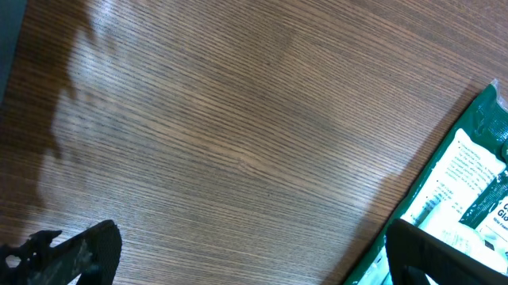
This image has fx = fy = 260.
How much approach distance remains between the fingertips and the packet at (466, 165)?
A: 7in
B: 4in
C: 2in
Answer: B
Would you say the packet at (466, 165) is left or right of the gripper?
A: left
B: right
Answer: B
